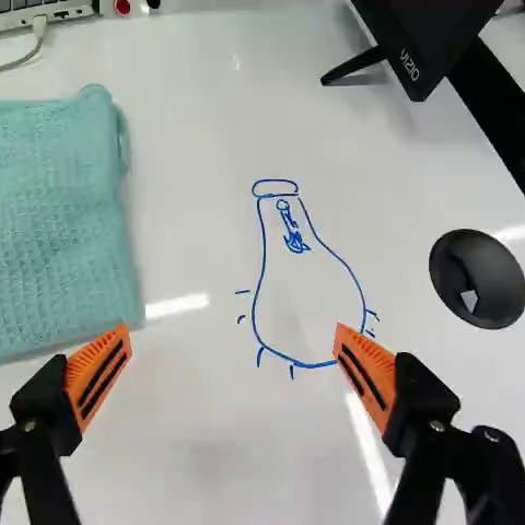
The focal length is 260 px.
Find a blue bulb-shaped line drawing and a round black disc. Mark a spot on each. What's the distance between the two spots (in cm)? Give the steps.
Blue bulb-shaped line drawing: at (265, 257), depth ≈ 22.3 cm
Round black disc: at (478, 280), depth ≈ 22.2 cm
Gap across the image ≈ 18.5 cm
Depth gap = 22.3 - 22.2 = 0.1 cm
Straight-line distance = √(gap across the image² + depth gap²) = √(18.5² + 0.1²) = 18.5 cm
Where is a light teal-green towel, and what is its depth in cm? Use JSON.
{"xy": [14, 231], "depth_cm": 19.3}
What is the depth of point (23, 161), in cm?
20.8
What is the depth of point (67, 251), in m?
0.196
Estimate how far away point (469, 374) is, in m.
0.200
